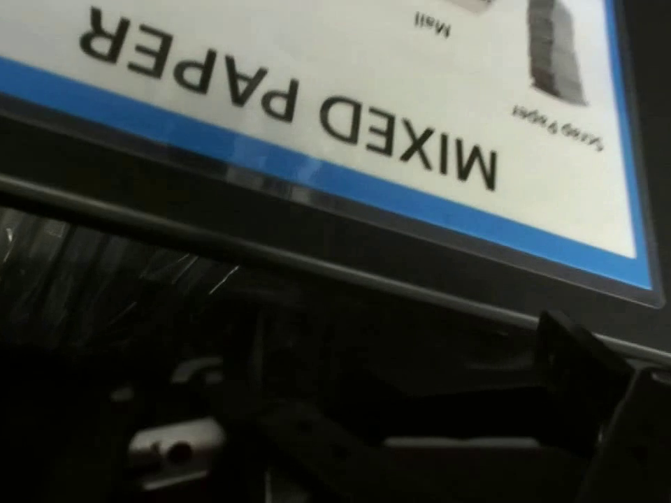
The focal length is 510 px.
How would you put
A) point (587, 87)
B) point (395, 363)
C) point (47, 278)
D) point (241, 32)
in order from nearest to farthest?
point (241, 32), point (587, 87), point (395, 363), point (47, 278)

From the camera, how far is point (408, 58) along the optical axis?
7.79 inches

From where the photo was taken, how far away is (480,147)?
196mm

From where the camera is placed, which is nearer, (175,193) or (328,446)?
(328,446)

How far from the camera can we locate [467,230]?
18.1cm

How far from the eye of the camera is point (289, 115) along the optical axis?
16.7 centimetres

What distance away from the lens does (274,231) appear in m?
0.15

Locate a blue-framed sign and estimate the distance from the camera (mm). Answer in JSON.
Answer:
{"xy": [288, 91], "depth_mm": 171}

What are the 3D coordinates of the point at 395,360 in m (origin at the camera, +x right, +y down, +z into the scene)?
(0.047, 0.087, 0.411)

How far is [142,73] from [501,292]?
0.445 ft

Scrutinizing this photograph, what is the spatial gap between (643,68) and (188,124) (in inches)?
8.86

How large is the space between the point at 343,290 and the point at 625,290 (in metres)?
0.11

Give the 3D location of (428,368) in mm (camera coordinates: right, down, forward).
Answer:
(67, 86, 380)

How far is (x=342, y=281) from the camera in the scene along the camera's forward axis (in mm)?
161

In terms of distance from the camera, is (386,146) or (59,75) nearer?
(59,75)

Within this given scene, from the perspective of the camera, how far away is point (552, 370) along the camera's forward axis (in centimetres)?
15.4

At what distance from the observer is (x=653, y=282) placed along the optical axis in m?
0.21

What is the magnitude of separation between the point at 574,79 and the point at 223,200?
6.76 inches
